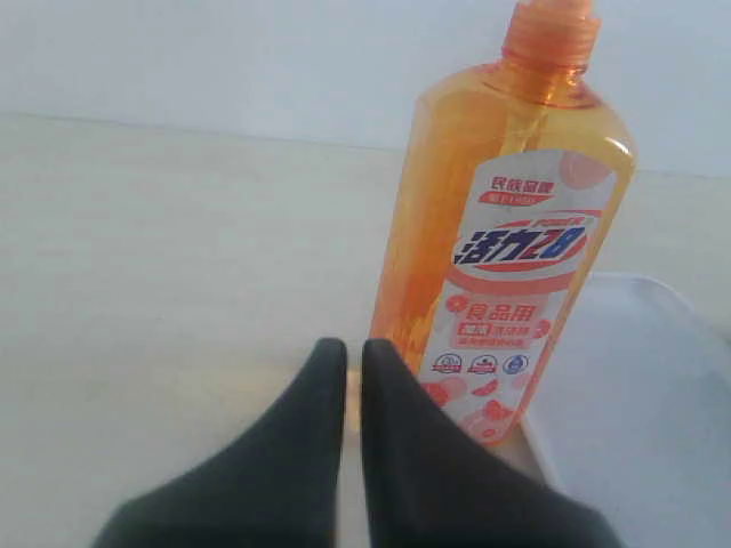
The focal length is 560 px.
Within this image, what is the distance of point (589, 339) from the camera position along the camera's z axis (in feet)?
1.440

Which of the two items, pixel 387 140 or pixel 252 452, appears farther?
pixel 387 140

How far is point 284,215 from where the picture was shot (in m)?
0.544

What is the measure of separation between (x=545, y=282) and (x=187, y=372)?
232 mm

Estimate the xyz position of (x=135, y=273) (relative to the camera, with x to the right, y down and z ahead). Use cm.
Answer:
(-17.8, 1.9, 44.1)

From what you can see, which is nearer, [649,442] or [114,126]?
[649,442]

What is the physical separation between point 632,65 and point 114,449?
0.665 metres

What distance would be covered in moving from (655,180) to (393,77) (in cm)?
36.5

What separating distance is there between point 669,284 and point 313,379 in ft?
1.691

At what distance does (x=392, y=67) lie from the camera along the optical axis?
655 mm

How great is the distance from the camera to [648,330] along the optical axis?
45.7 centimetres

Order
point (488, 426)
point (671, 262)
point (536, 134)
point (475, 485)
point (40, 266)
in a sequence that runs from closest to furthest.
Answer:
point (475, 485), point (536, 134), point (488, 426), point (40, 266), point (671, 262)

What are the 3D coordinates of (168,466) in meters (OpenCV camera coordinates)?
(-0.105, 0.117, 0.305)

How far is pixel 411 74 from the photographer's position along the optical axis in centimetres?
66.2

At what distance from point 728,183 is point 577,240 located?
0.652 metres

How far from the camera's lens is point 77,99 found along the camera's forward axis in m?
0.659

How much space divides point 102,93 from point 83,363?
0.409 meters

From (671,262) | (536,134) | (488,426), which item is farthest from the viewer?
(671,262)

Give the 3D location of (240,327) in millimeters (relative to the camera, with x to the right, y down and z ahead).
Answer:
(-88, 56, 403)

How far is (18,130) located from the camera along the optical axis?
63.1 centimetres

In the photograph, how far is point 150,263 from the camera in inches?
17.85

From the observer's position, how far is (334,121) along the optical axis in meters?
0.691

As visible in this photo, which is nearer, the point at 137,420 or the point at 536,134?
the point at 536,134
